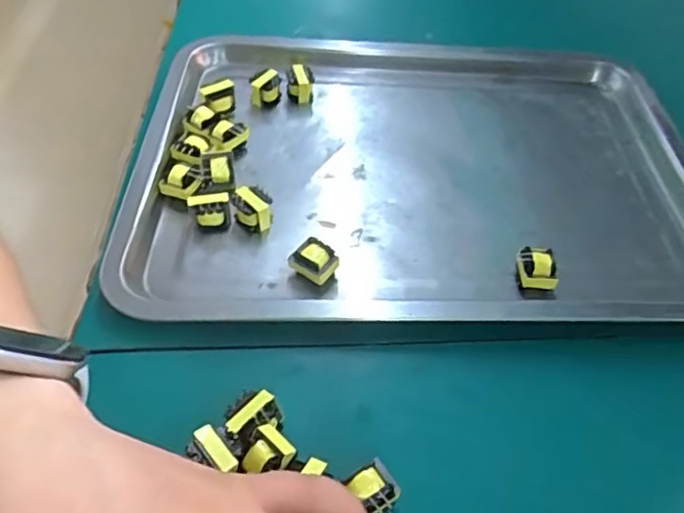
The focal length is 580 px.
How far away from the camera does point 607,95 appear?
469mm

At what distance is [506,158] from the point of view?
1.366 ft

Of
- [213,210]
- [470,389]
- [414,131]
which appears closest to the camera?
[470,389]

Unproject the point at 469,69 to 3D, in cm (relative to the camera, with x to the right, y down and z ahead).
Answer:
(10.5, -15.3, 47.5)

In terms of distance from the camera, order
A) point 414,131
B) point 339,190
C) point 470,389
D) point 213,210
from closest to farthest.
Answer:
point 470,389
point 213,210
point 339,190
point 414,131

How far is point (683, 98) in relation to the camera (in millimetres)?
1390

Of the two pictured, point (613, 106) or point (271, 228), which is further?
point (613, 106)

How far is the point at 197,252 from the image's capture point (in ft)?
1.184

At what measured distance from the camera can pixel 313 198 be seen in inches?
15.43

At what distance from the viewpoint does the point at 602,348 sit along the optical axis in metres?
0.326

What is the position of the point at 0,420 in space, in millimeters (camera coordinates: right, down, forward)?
(-116, 56, 205)

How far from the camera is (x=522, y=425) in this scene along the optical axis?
0.312 metres

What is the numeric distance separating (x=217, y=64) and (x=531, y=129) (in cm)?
25.6

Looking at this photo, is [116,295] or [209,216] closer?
[116,295]

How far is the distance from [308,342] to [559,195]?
20.3cm

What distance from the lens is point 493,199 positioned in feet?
1.282

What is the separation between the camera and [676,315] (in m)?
0.312

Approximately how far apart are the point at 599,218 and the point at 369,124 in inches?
7.09

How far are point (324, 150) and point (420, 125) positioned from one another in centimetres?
7.8

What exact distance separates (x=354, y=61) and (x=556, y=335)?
0.907ft

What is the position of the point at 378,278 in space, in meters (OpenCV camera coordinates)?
(0.022, 0.013, 0.349)

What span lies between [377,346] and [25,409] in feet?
0.555

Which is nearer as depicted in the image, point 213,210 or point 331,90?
point 213,210
